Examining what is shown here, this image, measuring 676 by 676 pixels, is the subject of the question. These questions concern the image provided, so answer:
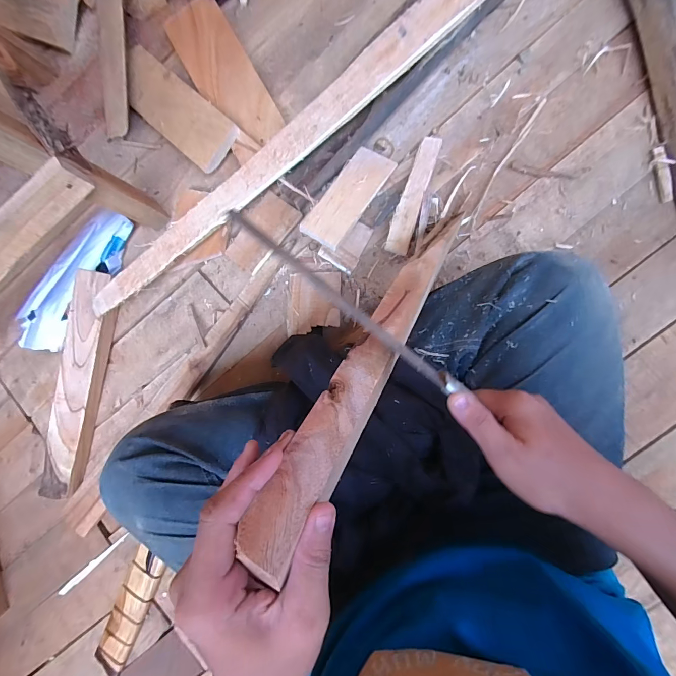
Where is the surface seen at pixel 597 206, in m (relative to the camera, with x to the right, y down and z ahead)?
(0.369, -0.185, 0.511)

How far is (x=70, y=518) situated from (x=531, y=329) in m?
0.749

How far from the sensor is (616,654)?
9.94 inches

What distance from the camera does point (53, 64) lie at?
0.619 m

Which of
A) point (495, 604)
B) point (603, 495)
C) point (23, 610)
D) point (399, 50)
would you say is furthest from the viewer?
point (23, 610)

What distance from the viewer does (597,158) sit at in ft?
1.689

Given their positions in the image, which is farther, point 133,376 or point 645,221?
point 133,376

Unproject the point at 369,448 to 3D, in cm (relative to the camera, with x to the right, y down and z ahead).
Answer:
(3.3, 11.8, 36.2)

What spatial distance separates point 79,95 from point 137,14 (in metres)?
0.166

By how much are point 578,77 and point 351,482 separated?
64.4 centimetres

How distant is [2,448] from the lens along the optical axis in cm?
62.0

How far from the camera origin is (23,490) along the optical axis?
24.00 inches

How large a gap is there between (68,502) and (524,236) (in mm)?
842

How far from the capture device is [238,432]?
0.367 meters

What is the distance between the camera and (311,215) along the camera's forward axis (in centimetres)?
49.2

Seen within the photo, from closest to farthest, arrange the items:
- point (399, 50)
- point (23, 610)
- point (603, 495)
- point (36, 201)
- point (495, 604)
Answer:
point (603, 495) → point (495, 604) → point (36, 201) → point (399, 50) → point (23, 610)

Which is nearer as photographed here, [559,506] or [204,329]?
[559,506]

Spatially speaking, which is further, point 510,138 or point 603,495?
point 510,138

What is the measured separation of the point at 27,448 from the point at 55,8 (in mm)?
753

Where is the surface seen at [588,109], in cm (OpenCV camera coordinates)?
(36.0, -32.6, 52.4)

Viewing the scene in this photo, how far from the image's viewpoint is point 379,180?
52.1 centimetres

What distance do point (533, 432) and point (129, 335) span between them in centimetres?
61.9

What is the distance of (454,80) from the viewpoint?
54.6cm
